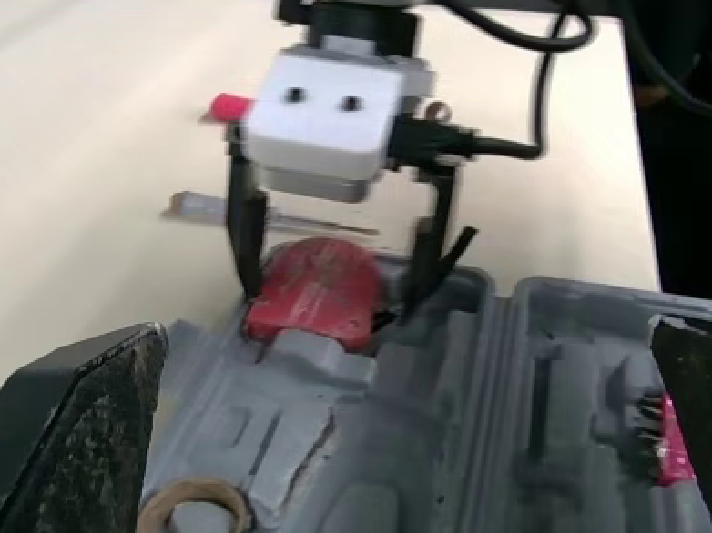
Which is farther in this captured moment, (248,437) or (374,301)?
(374,301)

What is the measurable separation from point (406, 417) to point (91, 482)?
0.238m

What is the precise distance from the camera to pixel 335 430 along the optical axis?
296mm

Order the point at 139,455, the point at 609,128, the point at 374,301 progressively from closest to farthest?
the point at 139,455 < the point at 374,301 < the point at 609,128

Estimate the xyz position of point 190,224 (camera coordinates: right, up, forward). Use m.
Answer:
(-0.099, 0.025, 0.428)

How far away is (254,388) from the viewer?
0.314 metres

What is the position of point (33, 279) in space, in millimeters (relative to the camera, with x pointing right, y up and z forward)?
(-178, -7, 389)

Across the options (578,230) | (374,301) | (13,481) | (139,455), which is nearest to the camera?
(13,481)

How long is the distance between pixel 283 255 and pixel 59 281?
129 mm

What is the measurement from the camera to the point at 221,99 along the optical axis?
0.516 meters

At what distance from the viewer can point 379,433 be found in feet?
0.967

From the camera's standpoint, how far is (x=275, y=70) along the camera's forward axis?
0.804 feet

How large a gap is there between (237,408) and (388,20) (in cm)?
17.0

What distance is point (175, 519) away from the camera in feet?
0.849

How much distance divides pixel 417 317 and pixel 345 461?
0.298 feet

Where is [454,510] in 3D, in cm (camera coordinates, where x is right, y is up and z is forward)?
(3.6, -8.9, 25.8)

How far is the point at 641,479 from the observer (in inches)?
10.80

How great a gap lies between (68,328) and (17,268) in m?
0.072

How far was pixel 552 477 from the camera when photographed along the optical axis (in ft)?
0.903

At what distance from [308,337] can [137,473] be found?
0.244 m

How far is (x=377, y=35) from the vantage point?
27.2 cm

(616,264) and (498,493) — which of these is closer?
(498,493)

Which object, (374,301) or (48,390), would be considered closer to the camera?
(48,390)
